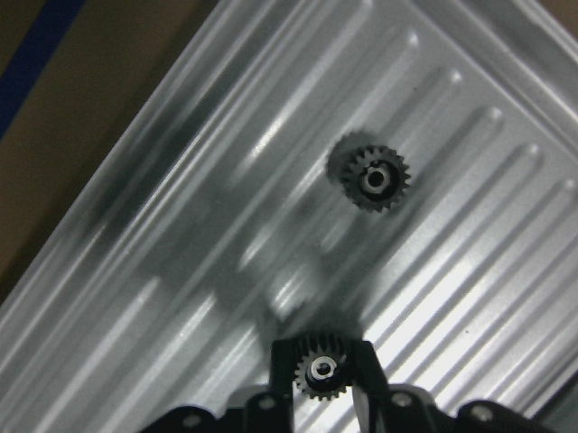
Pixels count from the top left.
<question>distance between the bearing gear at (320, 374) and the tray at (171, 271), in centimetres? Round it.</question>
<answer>~6 centimetres</answer>
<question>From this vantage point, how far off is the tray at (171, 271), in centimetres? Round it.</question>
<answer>~15 centimetres</answer>
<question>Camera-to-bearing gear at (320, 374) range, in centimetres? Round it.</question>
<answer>~14 centimetres</answer>
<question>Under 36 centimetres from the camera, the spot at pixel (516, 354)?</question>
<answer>yes</answer>
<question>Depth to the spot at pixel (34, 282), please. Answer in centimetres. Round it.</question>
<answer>~14 centimetres</answer>
